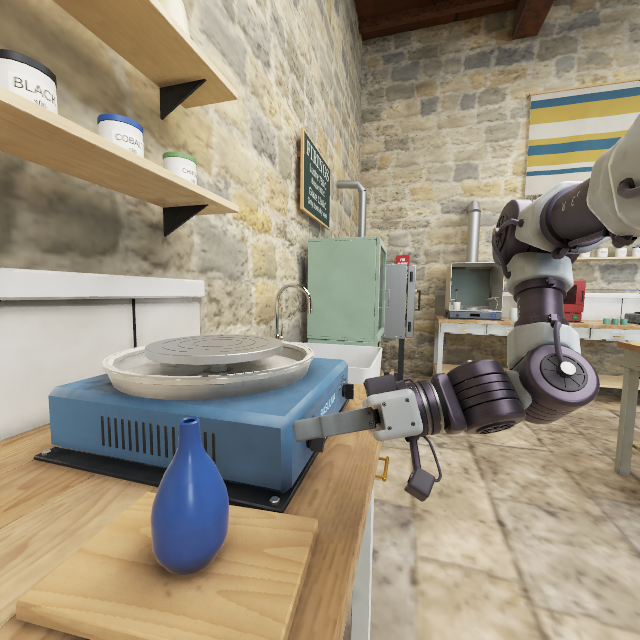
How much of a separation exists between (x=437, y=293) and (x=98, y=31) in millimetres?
4165

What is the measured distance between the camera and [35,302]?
0.66 m

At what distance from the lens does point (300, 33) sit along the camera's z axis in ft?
7.04

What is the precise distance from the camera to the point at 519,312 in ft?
1.37

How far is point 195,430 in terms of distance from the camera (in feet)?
1.03

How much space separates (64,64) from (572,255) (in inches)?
43.30

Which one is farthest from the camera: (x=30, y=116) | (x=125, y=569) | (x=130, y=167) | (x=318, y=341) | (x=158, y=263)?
(x=318, y=341)

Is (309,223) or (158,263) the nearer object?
(158,263)

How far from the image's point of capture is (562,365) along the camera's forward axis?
336 millimetres

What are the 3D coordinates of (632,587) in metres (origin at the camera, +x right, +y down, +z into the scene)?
(1.264, 1.082, 1.279)

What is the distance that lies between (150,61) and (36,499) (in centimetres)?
102.0

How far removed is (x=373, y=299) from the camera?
7.032 feet

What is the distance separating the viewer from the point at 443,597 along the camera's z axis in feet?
4.03

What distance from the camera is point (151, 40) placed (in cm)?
77.0

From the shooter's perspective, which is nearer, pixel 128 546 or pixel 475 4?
pixel 128 546

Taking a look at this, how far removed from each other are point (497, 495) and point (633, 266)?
144.73 inches

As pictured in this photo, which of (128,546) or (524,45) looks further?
(524,45)

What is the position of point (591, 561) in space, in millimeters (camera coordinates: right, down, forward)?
(1204, 1071, 1402)

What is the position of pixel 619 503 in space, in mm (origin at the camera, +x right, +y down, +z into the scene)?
(1702, 1043, 1797)

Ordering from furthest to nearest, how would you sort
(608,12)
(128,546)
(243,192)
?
(608,12)
(243,192)
(128,546)

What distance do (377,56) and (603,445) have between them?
5.19m

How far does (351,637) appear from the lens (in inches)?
40.25

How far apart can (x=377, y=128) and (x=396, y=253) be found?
1.76m
